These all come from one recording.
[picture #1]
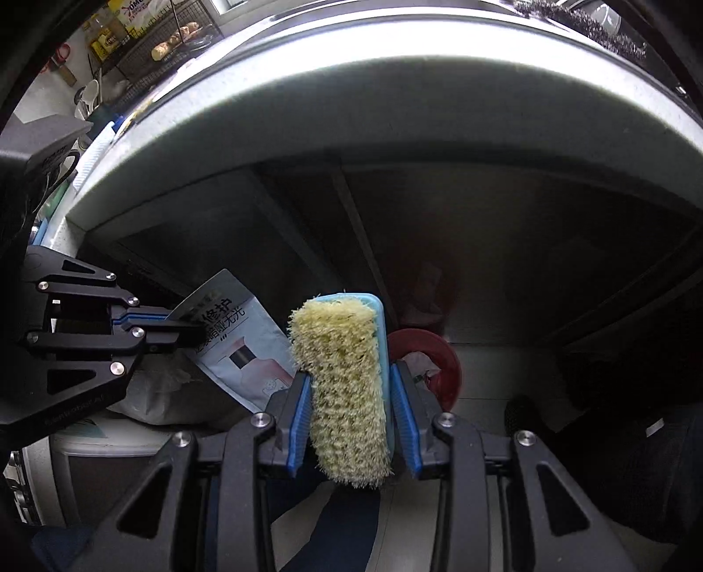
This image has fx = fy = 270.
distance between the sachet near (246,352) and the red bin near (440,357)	50 cm
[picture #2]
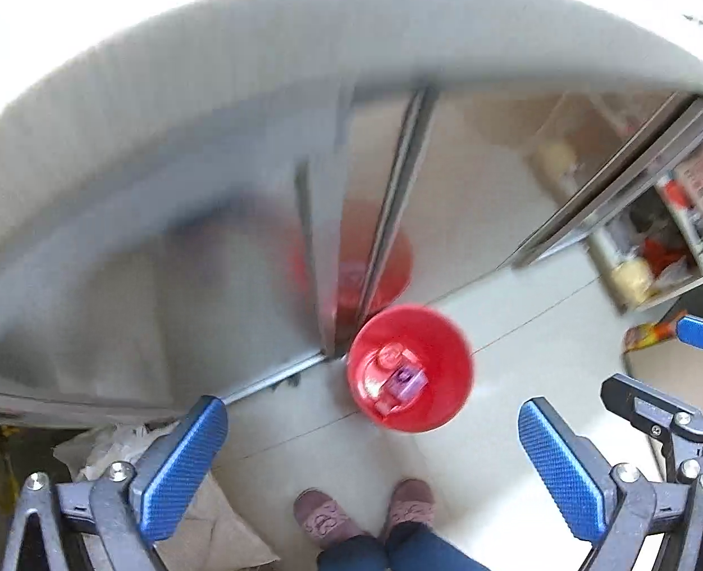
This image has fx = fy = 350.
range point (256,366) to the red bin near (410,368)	31 cm
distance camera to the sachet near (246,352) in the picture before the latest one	16 cm
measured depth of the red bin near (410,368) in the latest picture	67 cm
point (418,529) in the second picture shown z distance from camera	52 cm
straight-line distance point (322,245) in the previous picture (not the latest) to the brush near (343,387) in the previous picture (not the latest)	18 cm
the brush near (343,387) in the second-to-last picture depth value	10 cm
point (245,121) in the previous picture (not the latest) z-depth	10 cm
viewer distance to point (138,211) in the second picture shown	11 cm
